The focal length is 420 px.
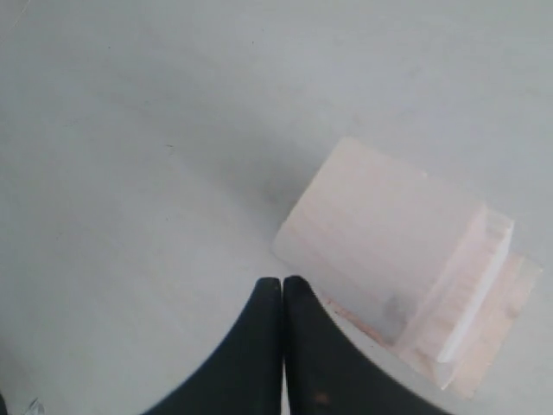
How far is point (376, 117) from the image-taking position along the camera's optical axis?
0.367 m

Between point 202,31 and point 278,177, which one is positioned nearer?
point 278,177

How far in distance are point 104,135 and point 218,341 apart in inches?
11.30

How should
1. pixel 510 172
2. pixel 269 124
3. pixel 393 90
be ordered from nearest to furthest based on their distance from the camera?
pixel 510 172, pixel 393 90, pixel 269 124

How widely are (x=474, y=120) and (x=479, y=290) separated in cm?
23.8

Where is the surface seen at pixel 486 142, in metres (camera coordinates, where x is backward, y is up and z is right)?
(-0.323, 0.036, 0.159)

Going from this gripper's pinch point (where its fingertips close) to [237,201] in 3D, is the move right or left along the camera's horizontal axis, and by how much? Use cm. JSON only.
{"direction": "left", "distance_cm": 3.7}

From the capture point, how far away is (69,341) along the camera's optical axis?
0.429 meters

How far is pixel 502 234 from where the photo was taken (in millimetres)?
127

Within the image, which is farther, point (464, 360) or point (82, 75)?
point (82, 75)

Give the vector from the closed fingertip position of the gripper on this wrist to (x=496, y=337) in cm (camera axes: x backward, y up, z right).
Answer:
(-9.4, -4.0, 10.9)

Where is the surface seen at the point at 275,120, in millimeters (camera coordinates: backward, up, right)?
(-410, 67, 0)

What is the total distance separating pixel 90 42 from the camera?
1.894 ft

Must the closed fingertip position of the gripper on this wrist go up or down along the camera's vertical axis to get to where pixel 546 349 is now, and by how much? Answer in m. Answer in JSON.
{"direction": "down", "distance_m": 0.066}

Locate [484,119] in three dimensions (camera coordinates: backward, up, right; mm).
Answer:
(-329, 54, 160)

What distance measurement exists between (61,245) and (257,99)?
27.1cm

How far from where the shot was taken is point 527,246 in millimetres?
290

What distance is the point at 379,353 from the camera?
30.7 cm

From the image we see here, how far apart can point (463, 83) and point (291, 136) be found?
15.0 centimetres

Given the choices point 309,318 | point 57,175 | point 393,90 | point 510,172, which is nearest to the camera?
point 309,318

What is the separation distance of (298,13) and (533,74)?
22.8 cm

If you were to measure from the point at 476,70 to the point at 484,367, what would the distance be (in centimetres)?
23.3

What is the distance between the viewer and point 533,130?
31.2 centimetres

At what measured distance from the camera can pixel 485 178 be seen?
31.5 cm

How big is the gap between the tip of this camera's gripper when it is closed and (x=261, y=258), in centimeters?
25.1

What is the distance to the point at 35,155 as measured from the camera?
0.549 m

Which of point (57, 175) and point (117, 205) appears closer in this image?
point (117, 205)
